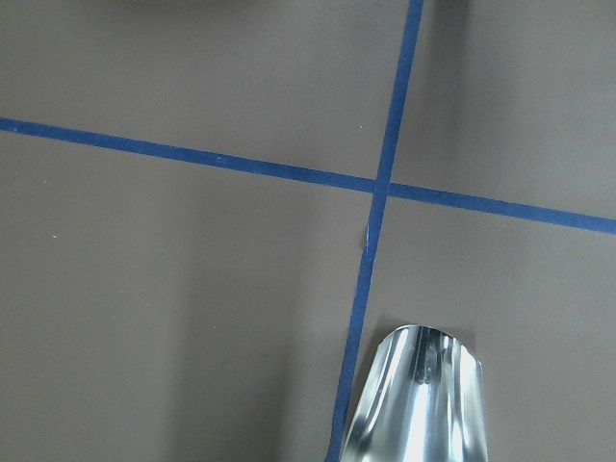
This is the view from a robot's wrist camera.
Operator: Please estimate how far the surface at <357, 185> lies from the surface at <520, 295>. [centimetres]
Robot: Roughly 14.1 cm
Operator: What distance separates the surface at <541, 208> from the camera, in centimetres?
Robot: Roughly 31.9 cm
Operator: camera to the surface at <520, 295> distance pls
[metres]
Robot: Roughly 0.321 m
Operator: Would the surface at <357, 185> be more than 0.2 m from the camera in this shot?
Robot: Yes
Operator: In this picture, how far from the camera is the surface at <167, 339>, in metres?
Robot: Roughly 0.342 m
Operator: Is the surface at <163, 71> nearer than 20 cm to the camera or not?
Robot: No
